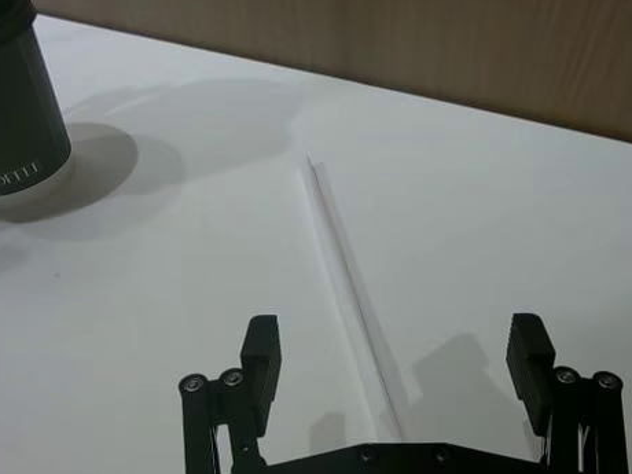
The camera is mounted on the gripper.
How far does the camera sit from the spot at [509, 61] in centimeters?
32.5 centimeters.

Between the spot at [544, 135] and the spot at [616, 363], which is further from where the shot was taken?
The spot at [544, 135].

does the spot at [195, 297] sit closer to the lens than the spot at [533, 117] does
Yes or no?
Yes.

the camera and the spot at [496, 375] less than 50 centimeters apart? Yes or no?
Yes.

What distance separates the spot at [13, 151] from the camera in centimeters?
28.3 centimeters.

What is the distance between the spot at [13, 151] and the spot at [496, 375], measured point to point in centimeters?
25.8 centimeters.

